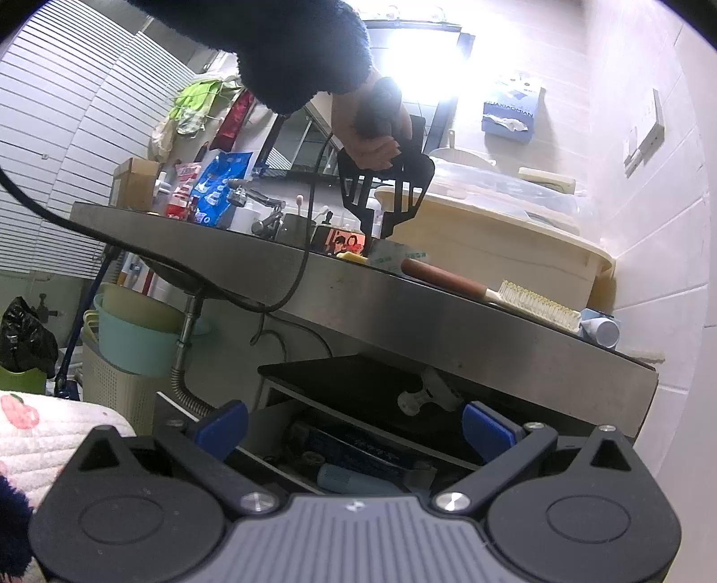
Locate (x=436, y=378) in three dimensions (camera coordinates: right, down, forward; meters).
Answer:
(0.131, 0.088, 0.538)

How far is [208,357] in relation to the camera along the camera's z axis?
1.040 metres

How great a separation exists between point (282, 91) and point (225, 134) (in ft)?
2.943

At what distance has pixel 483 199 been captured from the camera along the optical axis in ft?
1.559

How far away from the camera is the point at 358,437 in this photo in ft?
1.705

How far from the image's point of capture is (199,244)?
0.415 m

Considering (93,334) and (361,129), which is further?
(93,334)

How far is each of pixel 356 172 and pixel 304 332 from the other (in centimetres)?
59.3

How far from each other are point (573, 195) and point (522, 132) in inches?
11.48

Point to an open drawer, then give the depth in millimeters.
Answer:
(359,453), 498 millimeters

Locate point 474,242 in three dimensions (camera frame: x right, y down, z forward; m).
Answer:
(0.187, -0.132, 0.498)

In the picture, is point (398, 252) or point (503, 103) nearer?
point (398, 252)

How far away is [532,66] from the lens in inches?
29.98

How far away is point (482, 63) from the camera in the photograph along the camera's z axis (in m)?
0.812

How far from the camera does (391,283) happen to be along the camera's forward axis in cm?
32.6

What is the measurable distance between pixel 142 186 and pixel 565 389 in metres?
0.879

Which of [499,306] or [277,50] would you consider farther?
[499,306]

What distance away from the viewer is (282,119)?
39.93 inches

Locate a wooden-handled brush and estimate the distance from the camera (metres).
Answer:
[484,292], 0.334 metres
